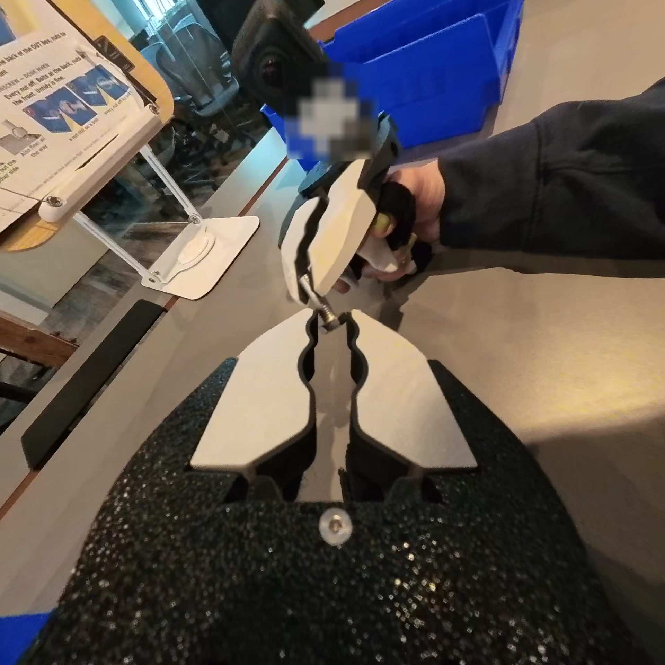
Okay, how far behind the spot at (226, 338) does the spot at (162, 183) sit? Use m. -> About 2.326 meters
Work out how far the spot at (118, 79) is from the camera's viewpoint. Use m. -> About 0.364 meters
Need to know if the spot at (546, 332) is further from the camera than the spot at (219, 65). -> No
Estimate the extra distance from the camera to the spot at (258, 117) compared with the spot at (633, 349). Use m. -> About 2.818 meters
